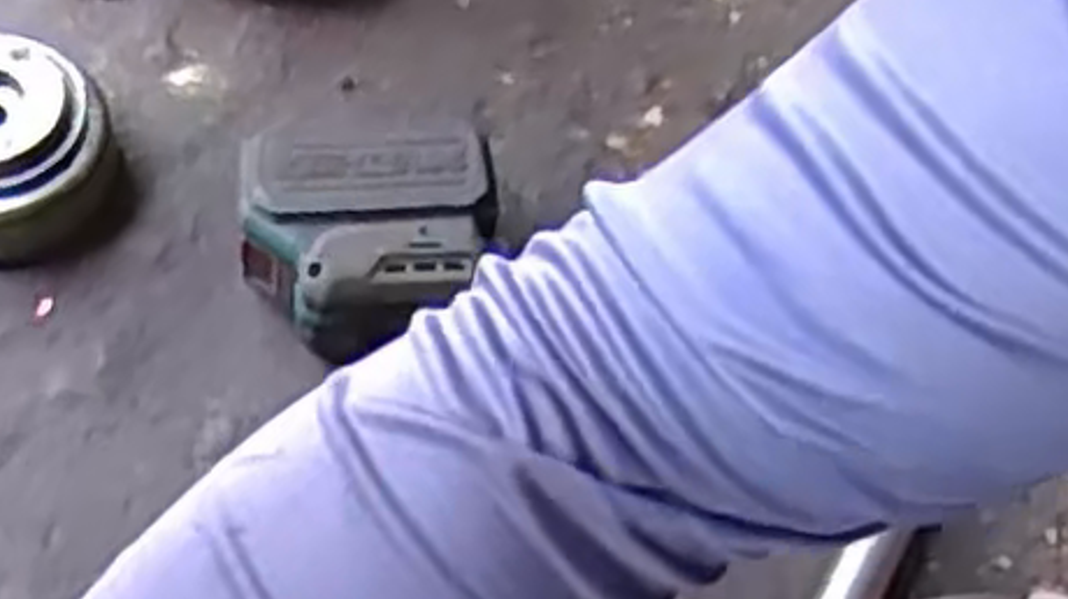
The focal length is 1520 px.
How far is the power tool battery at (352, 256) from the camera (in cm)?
68.6
